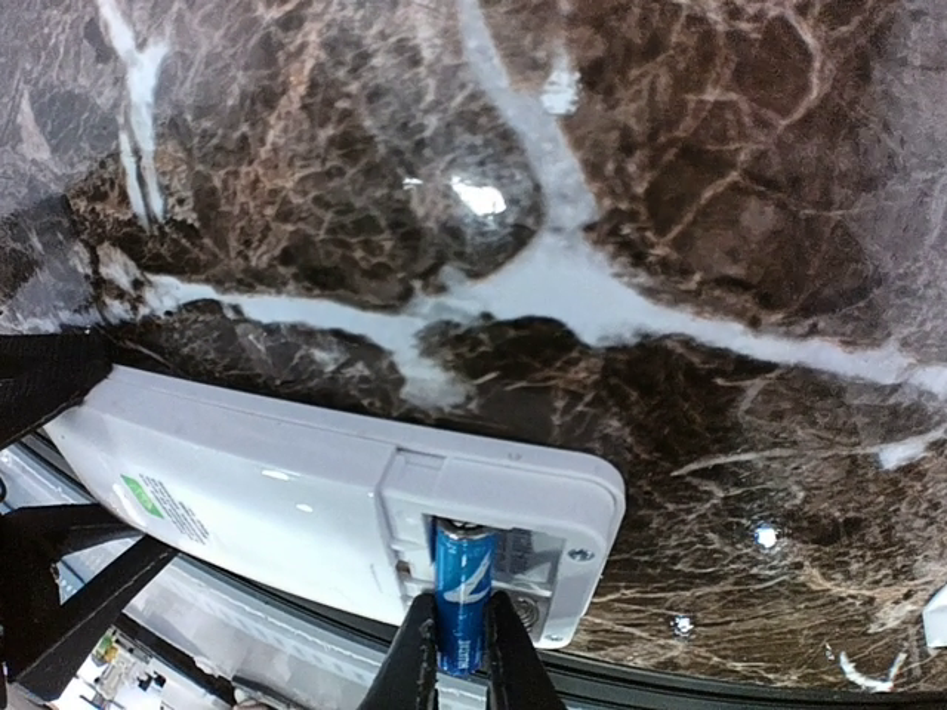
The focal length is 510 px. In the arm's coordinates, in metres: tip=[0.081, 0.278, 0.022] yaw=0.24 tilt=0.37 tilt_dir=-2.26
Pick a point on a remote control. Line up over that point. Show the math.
Remote control: pixel (296, 488)
Spot straight below the gripper: (461, 613)
Offset right in the picture ≈ -0.026 m
Offset up in the picture ≈ 0.035 m
Picture right, in the arm's axes = (cos(yaw), sin(yaw)) = (cos(0.24), sin(0.24)) = (0.971, 0.238)
Picture up, in the arm's axes = (-sin(yaw), cos(yaw)) = (-0.238, 0.971)
Move = offset right * picture right + offset up * picture up = -0.026 * (0.971, 0.238) + 0.035 * (-0.238, 0.971) = (-0.034, 0.028) m
Goal = tip + move = (0.081, 0.278) + (-0.034, 0.028) = (0.047, 0.306) m
Length of the move = sqrt((-0.034)^2 + 0.028^2) = 0.044 m
Lined up to begin with (within 0.02 m)? 0.044 >= 0.02, so no
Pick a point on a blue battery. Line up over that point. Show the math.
Blue battery: pixel (460, 589)
Spot straight below the gripper: (461, 613)
Offset right in the picture ≈ 0.001 m
Offset up in the picture ≈ 0.019 m
Picture right, in the arm's axes = (cos(yaw), sin(yaw)) = (cos(0.24), sin(0.24)) = (0.971, 0.238)
Picture up, in the arm's axes = (-sin(yaw), cos(yaw)) = (-0.238, 0.971)
Move = offset right * picture right + offset up * picture up = 0.001 * (0.971, 0.238) + 0.019 * (-0.238, 0.971) = (-0.004, 0.019) m
Goal = tip + move = (0.081, 0.278) + (-0.004, 0.019) = (0.077, 0.297) m
Length of the move = sqrt((-0.004)^2 + 0.019^2) = 0.019 m
Lined up to begin with (within 0.02 m)? 0.019 < 0.02, so yes
